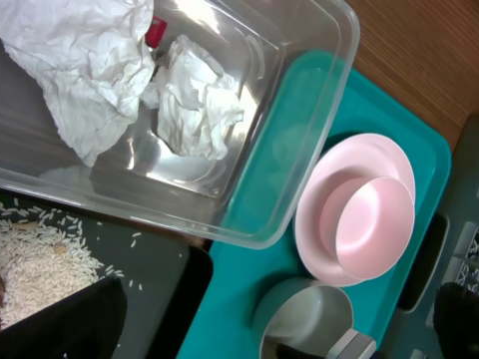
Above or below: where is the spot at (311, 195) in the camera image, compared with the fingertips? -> Above.
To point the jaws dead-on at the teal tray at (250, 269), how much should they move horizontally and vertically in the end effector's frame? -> Left by 3.2 centimetres, then down by 16.7 centimetres.
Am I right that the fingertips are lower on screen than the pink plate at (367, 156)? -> Yes.
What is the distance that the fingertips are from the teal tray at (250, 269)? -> Approx. 26.1 centimetres.
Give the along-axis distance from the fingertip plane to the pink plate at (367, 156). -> Approx. 29.4 centimetres.
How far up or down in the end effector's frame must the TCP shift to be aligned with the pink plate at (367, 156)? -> Down by 7.4 centimetres.
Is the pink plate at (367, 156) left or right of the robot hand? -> Right.
